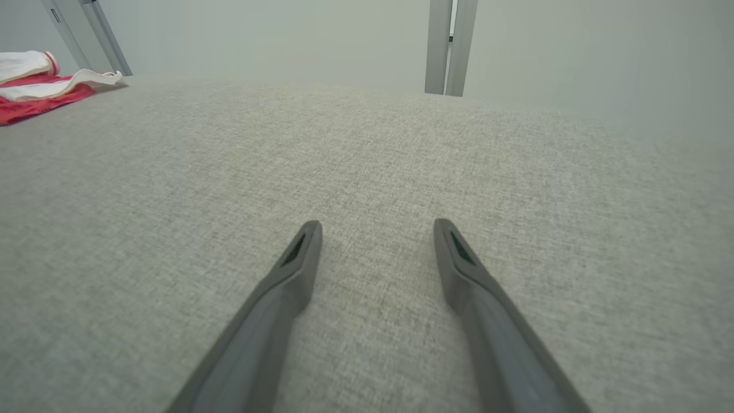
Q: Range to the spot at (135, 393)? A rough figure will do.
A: 8 centimeters
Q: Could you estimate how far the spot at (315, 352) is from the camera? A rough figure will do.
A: 8 centimeters
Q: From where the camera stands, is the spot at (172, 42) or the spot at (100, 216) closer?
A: The spot at (100, 216)
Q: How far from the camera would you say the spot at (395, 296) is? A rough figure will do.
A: 9 centimeters
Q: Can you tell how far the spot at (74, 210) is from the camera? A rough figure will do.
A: 13 centimeters
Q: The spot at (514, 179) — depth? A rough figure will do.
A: 14 centimeters
